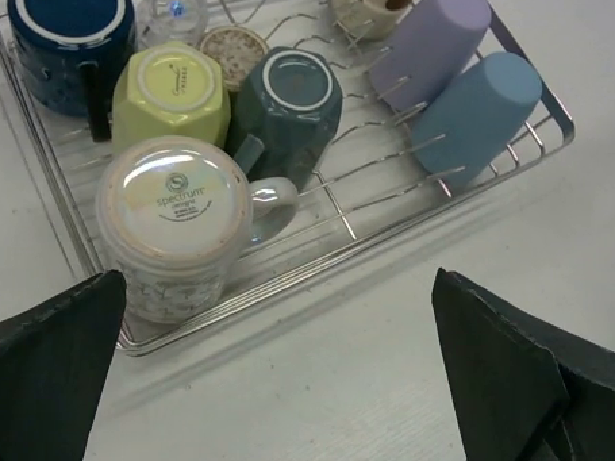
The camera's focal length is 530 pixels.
Relative to the camera, point 203,134 sits at a depth of 337 millimeters.
Relative to the camera, point 145,33 sits at a depth of 396 millimeters.
Relative to the camera, point 15,2 sits at a depth of 343 millimeters.
Relative to the camera, point 408,202 sits at a depth of 504 millimeters.
